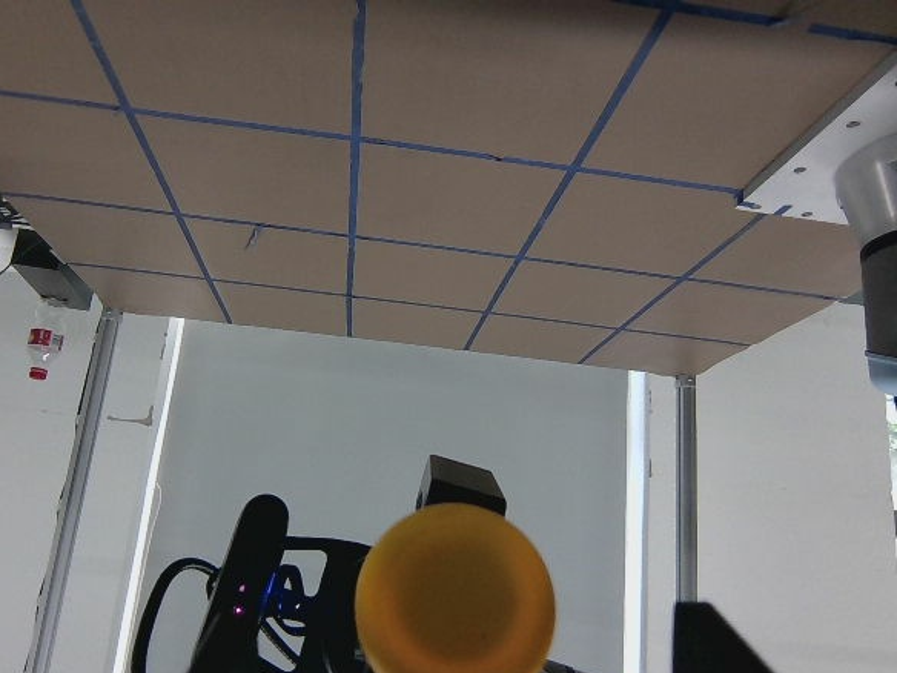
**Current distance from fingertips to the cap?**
6mm

